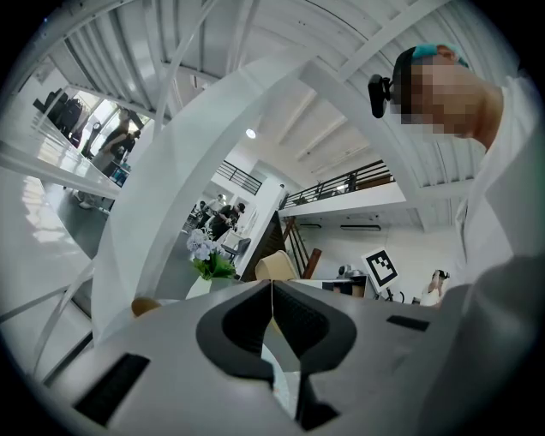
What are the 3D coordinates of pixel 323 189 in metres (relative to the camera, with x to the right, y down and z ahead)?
(1.757, -0.976, 4.253)

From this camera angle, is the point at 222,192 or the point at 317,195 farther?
the point at 222,192

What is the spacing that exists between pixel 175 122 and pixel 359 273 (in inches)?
27.64

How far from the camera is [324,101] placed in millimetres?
3328

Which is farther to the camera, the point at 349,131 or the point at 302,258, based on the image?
the point at 349,131

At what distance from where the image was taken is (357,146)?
13.294 feet

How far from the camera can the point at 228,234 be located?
2.836 meters

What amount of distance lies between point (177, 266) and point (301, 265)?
2.795 meters

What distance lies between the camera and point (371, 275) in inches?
6.43

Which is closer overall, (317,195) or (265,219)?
(265,219)

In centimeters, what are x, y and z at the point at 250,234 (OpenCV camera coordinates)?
(-49.0, 36.7, 287.4)

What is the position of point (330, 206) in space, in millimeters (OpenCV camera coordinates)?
(1552, -322, 3310)

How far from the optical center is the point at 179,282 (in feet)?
4.677

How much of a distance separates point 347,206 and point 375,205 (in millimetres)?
710

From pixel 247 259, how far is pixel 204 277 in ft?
6.807

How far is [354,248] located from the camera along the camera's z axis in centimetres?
316.4

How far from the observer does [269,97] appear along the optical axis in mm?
588

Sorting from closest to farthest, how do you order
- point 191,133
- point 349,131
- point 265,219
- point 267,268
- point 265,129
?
point 267,268
point 191,133
point 265,219
point 349,131
point 265,129

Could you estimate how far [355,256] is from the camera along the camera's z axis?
9.948ft

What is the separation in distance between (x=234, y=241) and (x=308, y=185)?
15.960ft

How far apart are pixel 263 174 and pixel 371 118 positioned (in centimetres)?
542.5

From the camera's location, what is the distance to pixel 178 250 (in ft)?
7.547

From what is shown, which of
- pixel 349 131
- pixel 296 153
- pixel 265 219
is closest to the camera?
pixel 265 219
